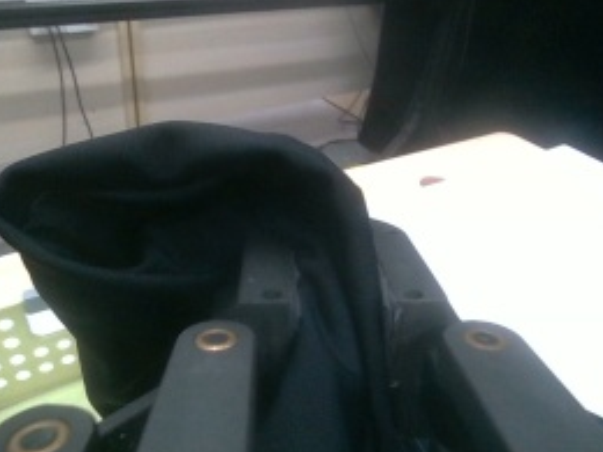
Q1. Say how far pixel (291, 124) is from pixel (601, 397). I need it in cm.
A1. 178 cm

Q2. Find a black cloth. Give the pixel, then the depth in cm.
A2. (177, 230), 11 cm

